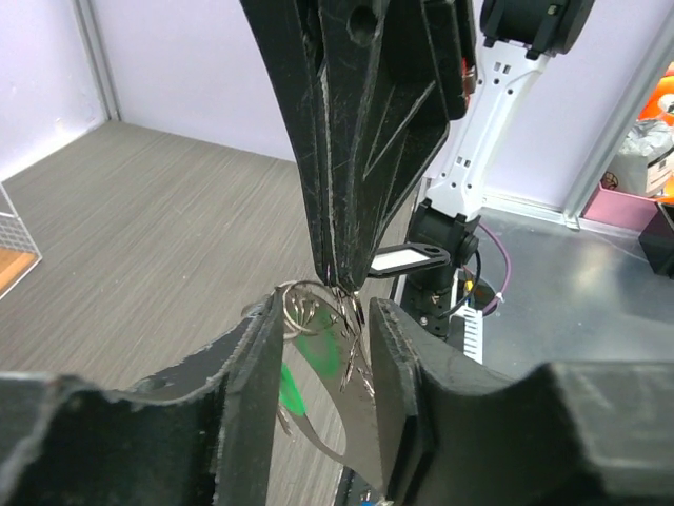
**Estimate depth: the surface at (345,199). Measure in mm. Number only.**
128

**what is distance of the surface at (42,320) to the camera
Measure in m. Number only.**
0.512

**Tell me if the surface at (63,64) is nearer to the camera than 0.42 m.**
nope

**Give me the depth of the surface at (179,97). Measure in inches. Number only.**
34.3

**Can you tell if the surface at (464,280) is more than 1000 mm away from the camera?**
nope

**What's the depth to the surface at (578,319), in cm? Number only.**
60.3

